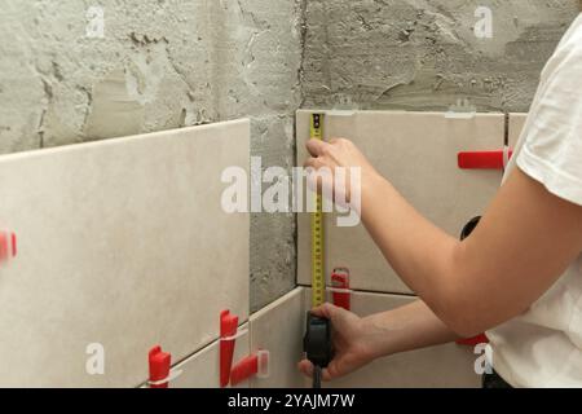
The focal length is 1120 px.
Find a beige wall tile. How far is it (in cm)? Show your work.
Location: (411, 176)
Opposite edges: (298, 269), (499, 114)
Apparent size = √((499 − 298)² + (269 − 114)²) = 254 px
Actual size ≈ 40.2 cm
Distance from the camera = focal length × actual size ÷ apparent size = 1120 × 40.2 ÷ 254 = 177.3 cm
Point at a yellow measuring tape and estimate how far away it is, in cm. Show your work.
Location: (317, 229)
Opposite edges: (317, 114), (318, 305)
Apparent size = √((318 − 317)² + (305 − 114)²) = 191 px
Actual size ≈ 31.5 cm
Distance from the camera = focal length × actual size ÷ apparent size = 1120 × 31.5 ÷ 191 = 184.7 cm
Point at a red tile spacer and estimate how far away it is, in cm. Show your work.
Location: (226, 344)
Opposite edges: (223, 387), (229, 311)
Apparent size = √((229 − 223)² + (387 − 311)²) = 76 px
Actual size ≈ 10.9 cm
Distance from the camera = focal length × actual size ÷ apparent size = 1120 × 10.9 ÷ 76 = 160.6 cm
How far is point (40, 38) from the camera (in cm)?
128.7
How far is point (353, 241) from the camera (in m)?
1.818
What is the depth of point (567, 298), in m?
1.306
